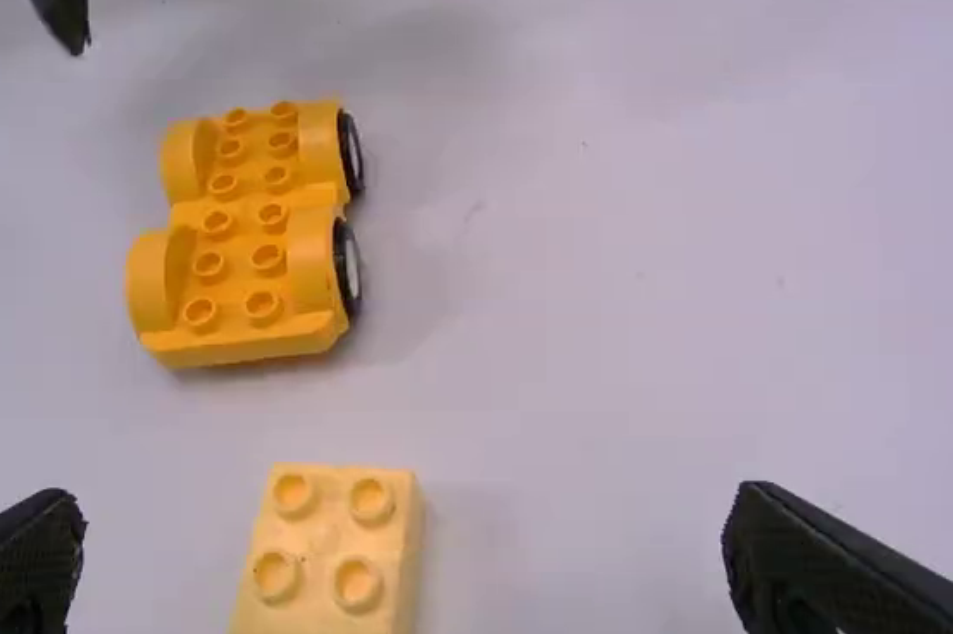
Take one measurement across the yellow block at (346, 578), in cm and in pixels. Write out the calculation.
Actual span ≈ 3.6 cm
Endpoints: (246, 569), (417, 585)
Apparent span = √((417 - 246)² + (585 - 569)²) = 172 px
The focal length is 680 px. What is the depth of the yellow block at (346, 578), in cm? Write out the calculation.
Distance from the camera = focal length · actual span / apparent span = 680 · 3.6 / 172 = 14.2 cm
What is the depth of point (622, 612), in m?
0.140
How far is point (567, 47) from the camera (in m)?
0.267
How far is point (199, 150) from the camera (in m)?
0.211
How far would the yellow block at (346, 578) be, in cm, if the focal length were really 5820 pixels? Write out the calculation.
Distance from the camera = focal length · actual span / apparent span = 5820 · 3.6 / 172 = 121.8 cm
